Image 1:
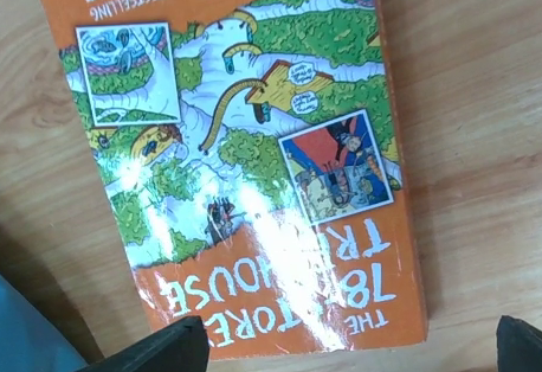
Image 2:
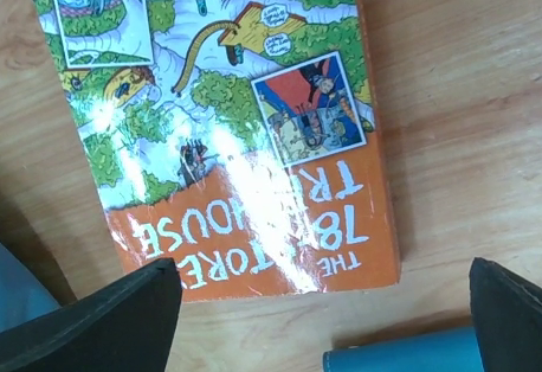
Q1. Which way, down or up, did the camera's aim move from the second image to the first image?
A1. up

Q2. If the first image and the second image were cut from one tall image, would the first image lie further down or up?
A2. up

